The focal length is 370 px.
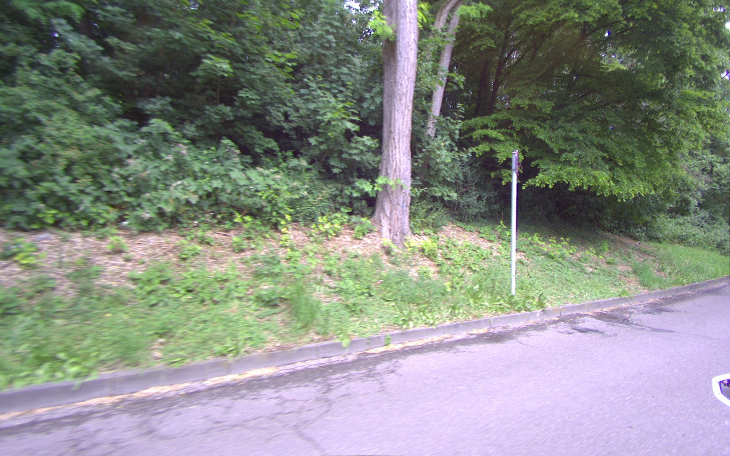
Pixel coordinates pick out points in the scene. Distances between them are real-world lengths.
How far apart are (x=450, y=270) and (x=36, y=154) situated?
277 inches

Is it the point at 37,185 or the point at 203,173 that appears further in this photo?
the point at 203,173

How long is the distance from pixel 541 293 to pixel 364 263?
3358 millimetres

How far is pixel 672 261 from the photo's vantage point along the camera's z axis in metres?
13.9

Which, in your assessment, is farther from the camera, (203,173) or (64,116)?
(203,173)

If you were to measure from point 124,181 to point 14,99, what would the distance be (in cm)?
172

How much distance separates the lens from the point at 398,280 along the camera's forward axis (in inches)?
248

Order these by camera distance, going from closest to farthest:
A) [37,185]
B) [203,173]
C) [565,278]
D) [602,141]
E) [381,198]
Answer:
1. [37,185]
2. [203,173]
3. [381,198]
4. [565,278]
5. [602,141]

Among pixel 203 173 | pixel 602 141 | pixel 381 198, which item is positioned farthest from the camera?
pixel 602 141

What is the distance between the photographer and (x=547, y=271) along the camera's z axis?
8840 millimetres

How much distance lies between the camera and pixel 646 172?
11980 millimetres

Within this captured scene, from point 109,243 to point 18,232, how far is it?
1.19 metres

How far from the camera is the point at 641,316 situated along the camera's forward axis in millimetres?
7050

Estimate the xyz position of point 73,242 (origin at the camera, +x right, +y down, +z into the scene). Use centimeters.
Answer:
(-412, 15, 524)

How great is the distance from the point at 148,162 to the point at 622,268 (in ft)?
40.9

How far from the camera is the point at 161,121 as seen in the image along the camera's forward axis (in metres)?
5.91

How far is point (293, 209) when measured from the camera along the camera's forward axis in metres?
7.42

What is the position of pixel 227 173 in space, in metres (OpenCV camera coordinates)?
(-2.32, -0.91, 6.21)

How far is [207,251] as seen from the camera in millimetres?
5890

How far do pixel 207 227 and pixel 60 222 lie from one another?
6.59 ft

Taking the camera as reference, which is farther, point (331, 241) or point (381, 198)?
point (381, 198)

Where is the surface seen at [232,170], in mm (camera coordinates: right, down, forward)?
(-2301, -988, 6383)

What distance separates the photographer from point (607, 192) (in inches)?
510
